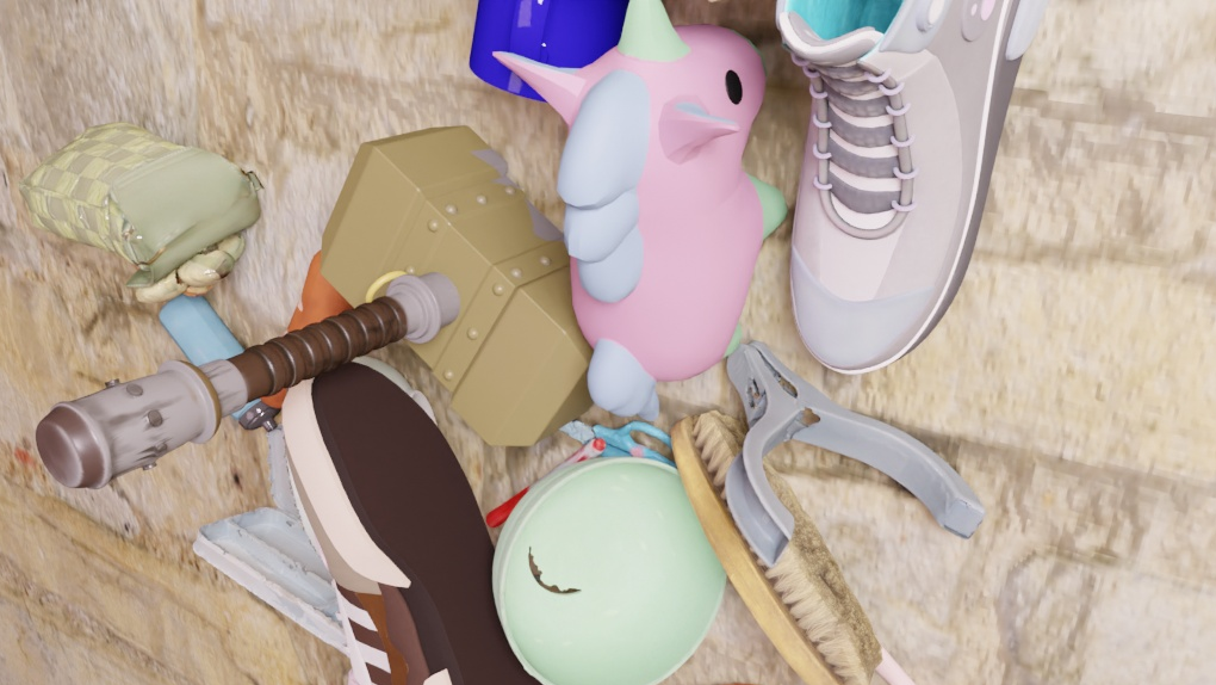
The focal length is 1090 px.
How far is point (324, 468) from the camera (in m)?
0.720
